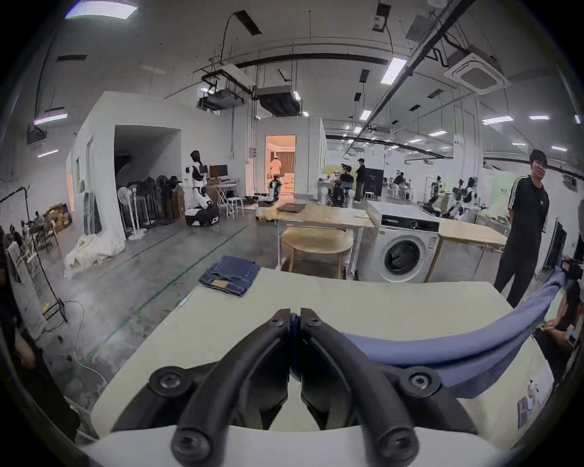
What's the camera depth reading for point (x=316, y=230)? Use a full sentence. Point (x=316, y=230) has a depth from the camera of 6.7 ft.
What's the camera's distance to point (x=236, y=153)? Use a full sentence. From where the picture was taken, point (x=236, y=153) is about 17.3 ft away.
Which of these is closer to the viewer: point (x=187, y=326) or point (x=226, y=152)? Use a full sentence. Comparing point (x=187, y=326) and point (x=226, y=152), the smaller distance from the camera belongs to point (x=187, y=326).
Depth reading at point (x=267, y=129)? Use a full sentence. The scene depth at point (x=267, y=129) is 18.1 ft.
How far apart, point to point, are point (x=236, y=153) and point (x=258, y=128)? Use a full sentence. From point (x=236, y=153) to point (x=258, y=128) it is 4.3 ft.
depth from camera for point (x=278, y=144)
Use a full sentence. The estimated depth of point (x=278, y=144) from the camera is 19.8 ft.
Point (x=258, y=128) — depth? Use a full sentence. Point (x=258, y=128) lies at roughly 18.1 ft from the camera.
From point (x=316, y=230), how far is point (x=267, y=129)? Use a full sentence. Measured point to point, point (x=316, y=230) and point (x=267, y=129) are 17.2 ft apart.
